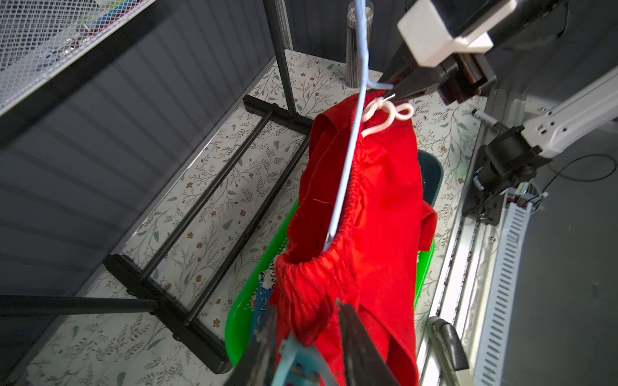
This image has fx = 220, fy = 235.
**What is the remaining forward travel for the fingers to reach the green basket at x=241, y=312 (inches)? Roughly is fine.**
7 in

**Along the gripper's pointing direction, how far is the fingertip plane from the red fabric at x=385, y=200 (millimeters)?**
109 mm

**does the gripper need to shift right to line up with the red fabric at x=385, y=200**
Yep

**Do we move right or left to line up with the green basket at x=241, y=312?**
Left

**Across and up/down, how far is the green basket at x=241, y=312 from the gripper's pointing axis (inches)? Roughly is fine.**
Left 5 in and down 10 in

